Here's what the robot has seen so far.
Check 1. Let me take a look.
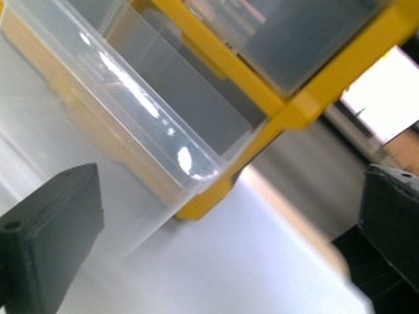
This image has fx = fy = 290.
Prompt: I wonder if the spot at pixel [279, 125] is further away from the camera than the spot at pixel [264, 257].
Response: no

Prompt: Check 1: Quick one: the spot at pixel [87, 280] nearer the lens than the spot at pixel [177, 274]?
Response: yes

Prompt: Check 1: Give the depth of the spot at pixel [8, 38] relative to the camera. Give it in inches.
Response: About 4.7 in from the camera.

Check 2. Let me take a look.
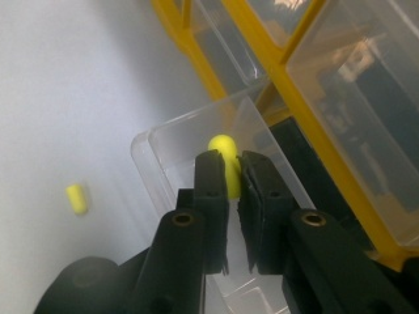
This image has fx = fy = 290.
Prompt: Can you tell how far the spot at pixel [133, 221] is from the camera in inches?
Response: It's 9.6 in away.

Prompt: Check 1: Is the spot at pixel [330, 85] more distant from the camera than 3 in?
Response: yes

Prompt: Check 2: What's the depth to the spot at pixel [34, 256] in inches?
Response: Looks like 8.9 in.

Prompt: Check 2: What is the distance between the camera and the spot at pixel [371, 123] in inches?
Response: Depth: 5.2 in.

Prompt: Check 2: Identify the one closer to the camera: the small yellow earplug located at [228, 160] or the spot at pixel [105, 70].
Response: The small yellow earplug located at [228, 160] is closest.

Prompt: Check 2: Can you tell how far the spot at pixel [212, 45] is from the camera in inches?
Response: Maybe 9.8 in.

